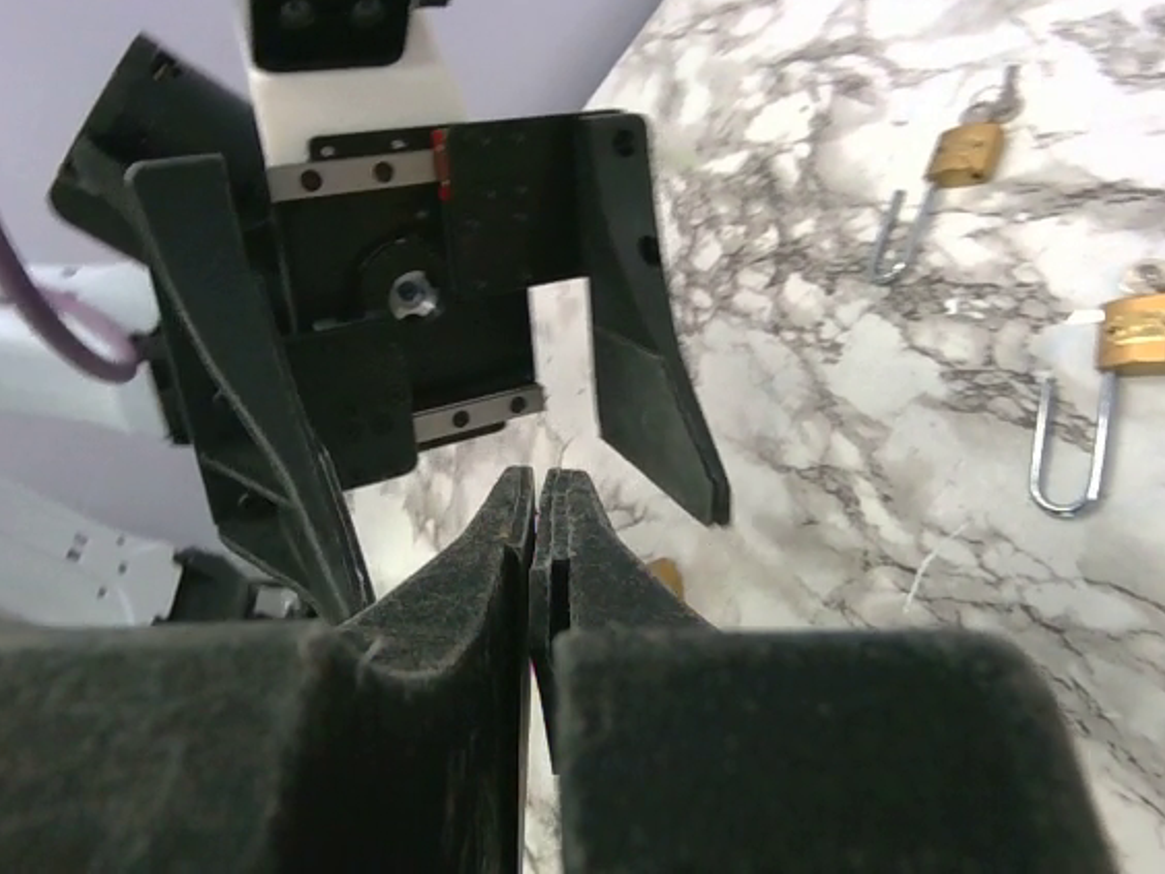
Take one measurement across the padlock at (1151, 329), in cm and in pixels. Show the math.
Actual size ~ 2.8 cm
Endpoints: (1151, 294), (1151, 375)
Size in pixels = 375 - 294 = 81 px
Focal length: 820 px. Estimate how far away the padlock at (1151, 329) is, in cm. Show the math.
Distance from the camera = focal length * actual size / size in pixels = 820 * 2.8 / 81 = 28.3 cm
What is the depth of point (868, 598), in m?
0.319
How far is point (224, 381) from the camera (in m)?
0.184
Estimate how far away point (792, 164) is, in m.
0.476
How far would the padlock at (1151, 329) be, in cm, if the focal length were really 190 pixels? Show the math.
Distance from the camera = focal length * actual size / size in pixels = 190 * 2.8 / 81 = 6.6 cm
